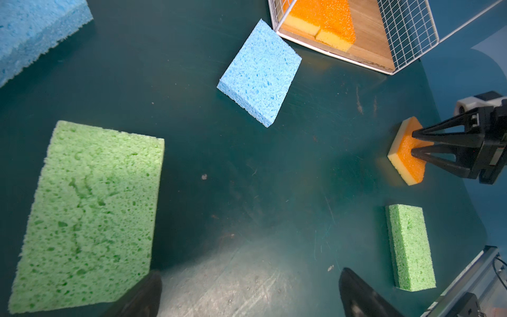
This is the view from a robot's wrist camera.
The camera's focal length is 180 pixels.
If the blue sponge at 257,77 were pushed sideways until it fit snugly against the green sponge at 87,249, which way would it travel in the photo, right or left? left
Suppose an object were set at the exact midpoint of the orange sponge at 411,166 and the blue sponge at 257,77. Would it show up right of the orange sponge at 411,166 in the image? no
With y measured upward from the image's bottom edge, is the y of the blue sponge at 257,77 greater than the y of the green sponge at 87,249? yes
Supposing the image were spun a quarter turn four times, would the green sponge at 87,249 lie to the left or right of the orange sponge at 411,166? left
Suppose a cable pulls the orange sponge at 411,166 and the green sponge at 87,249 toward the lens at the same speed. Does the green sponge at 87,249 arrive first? yes
